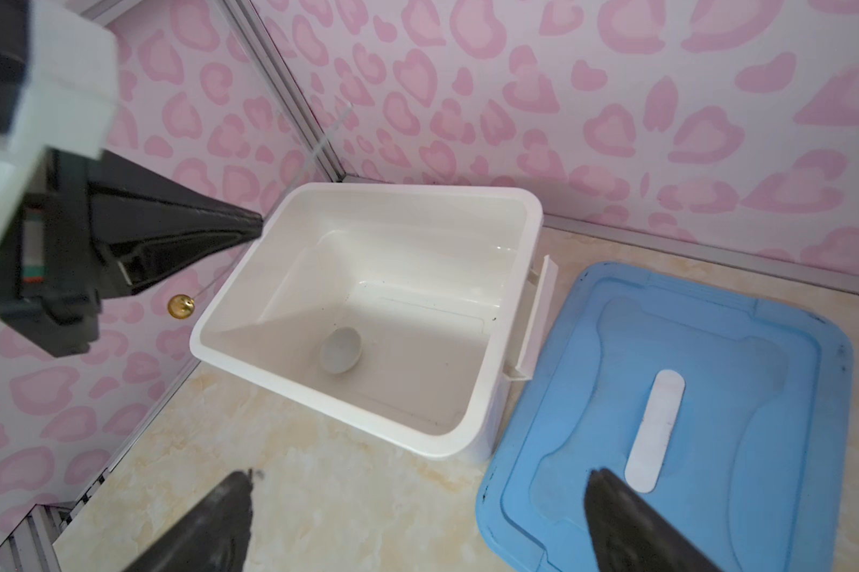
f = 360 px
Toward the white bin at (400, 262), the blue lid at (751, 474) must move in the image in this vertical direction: up.
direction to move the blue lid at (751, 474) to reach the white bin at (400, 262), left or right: left
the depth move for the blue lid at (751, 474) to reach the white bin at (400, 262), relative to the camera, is farther
